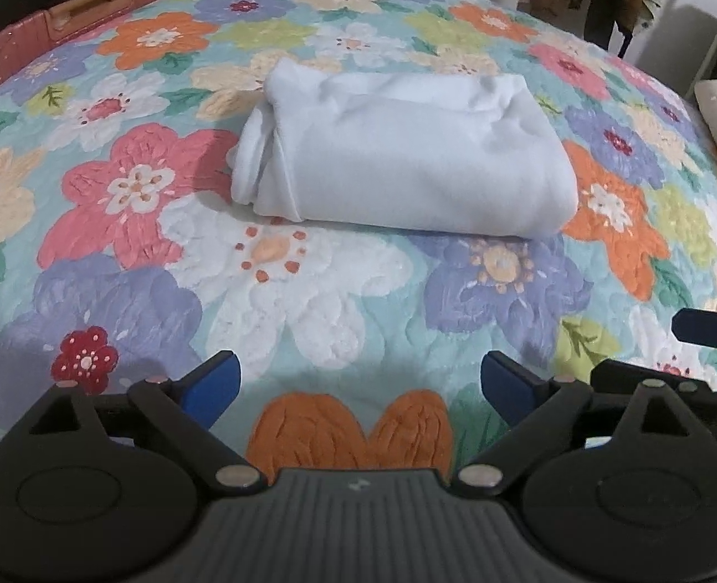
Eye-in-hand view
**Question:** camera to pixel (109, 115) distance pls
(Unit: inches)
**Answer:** Roughly 12.6 in.

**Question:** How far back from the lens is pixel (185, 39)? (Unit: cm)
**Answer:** That's 41.9 cm.

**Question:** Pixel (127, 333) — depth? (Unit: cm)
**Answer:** I'd say 21.9 cm.

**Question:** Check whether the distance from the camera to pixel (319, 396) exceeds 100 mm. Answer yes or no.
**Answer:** yes

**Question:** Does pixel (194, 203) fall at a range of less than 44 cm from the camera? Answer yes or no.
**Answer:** yes

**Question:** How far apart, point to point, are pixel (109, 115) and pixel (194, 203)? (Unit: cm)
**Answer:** I get 16.6 cm.

